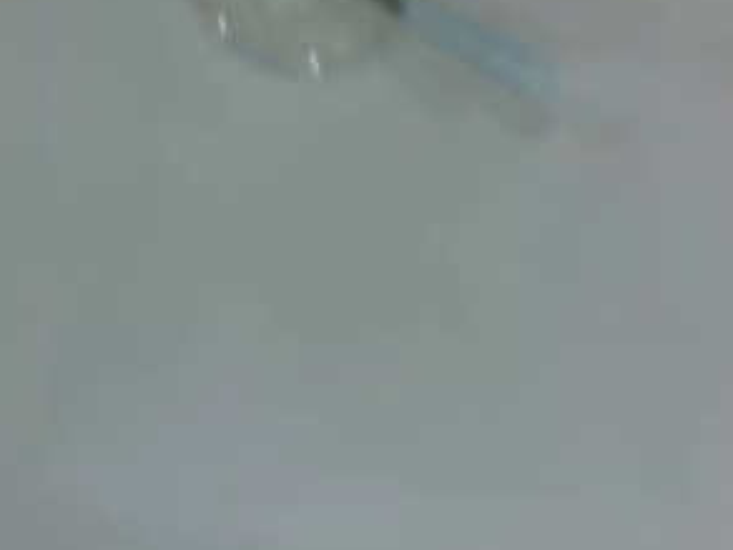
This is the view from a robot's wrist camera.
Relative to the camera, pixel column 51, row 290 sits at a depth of 53.6 cm.
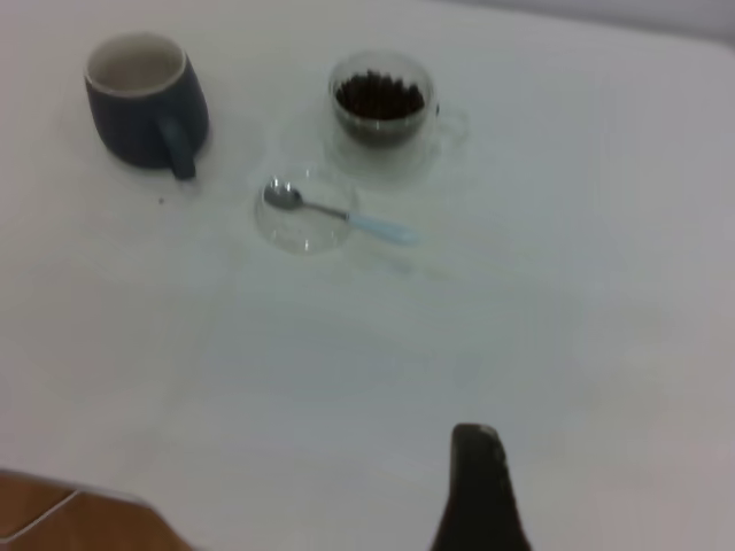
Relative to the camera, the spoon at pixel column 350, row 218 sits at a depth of 58.1 cm.
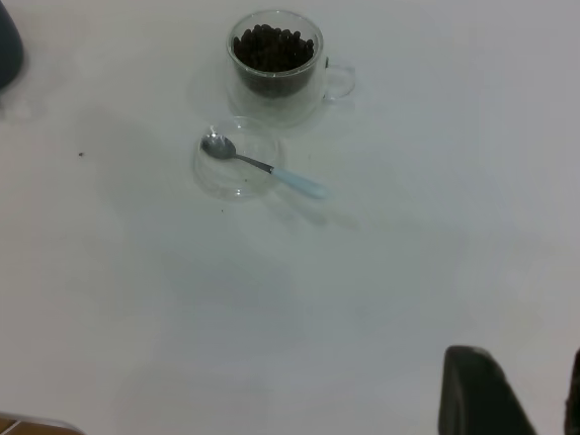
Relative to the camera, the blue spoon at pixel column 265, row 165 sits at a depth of 57.2 cm.
